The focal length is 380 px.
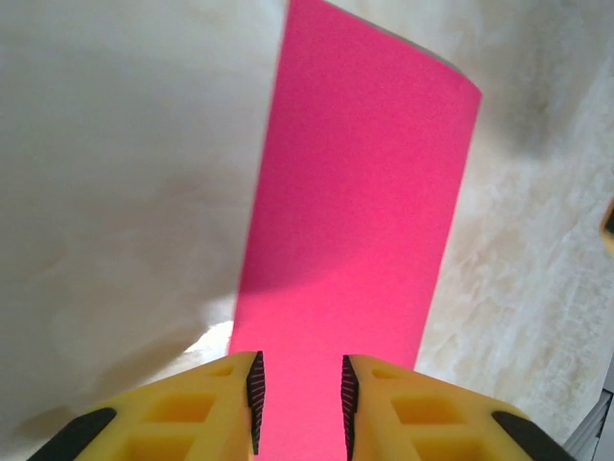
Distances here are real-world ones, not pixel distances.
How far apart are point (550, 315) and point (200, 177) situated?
30.0 centimetres

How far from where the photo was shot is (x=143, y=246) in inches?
3.35

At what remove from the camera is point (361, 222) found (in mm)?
128

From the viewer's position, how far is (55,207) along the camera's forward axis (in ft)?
0.239

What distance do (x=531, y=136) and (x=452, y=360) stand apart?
0.123m

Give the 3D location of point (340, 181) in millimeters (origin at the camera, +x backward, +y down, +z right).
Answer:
(-117, -16, 12)

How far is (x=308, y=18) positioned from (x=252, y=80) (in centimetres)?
2.3

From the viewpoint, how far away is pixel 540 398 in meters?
0.325

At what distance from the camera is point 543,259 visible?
0.808ft

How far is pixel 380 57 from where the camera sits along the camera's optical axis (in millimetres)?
115

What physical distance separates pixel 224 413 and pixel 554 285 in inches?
11.38

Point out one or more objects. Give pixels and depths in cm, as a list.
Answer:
- sheet (356, 240): 12.9 cm

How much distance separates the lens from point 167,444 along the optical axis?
0.193 ft

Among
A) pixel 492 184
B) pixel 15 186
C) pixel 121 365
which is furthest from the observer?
pixel 492 184

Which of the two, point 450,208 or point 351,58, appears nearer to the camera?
point 351,58

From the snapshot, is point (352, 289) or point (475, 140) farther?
point (475, 140)

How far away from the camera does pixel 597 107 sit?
0.240 metres

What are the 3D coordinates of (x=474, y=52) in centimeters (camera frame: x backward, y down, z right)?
(-14.4, -7.0, 6.7)
